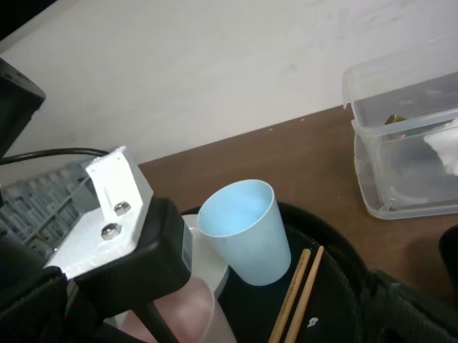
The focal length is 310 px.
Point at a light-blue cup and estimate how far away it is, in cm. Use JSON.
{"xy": [239, 215], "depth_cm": 32.6}
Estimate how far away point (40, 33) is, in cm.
65.1
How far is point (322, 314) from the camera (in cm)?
25.3
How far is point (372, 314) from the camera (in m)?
0.088
